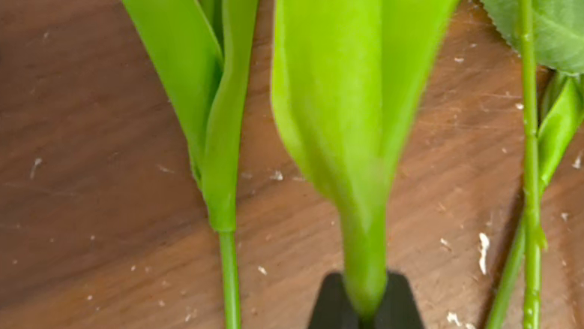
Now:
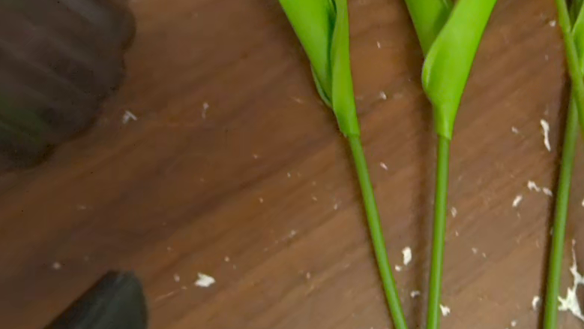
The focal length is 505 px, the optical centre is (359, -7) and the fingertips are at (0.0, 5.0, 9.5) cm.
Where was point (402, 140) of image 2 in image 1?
[294, 238]
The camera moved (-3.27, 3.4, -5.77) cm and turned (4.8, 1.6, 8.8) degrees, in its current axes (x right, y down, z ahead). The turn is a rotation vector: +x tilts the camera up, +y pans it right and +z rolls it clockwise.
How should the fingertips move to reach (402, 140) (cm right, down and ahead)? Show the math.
Match in image 1: (294, 238)
Lens distortion: small
Without the rotation = (294, 238) rotated by (-4.8, -1.6, -8.8) degrees = (320, 302)
Shift in y = 302 - 140 = 162 px
Pixels from centre = 302 - (-7) = 309 px
Depth = (focal length * move down - pixels from centre * move ahead) / shift = (505 * 3.4 - 309 * (-5.77)) / 162 = (1717 - (-1782.93)) / 162 = 3499.93 / 162 = 21.6 cm
Right of the camera: about 1.8 cm
Down from the camera: about 5.8 cm
Offset = (right, down, depth) - fingertips = (1.8, 5.8, 21.6) - (0.0, 5.0, 9.5) = (1.8, 0.8, 12.1) cm
Between the fingers? no
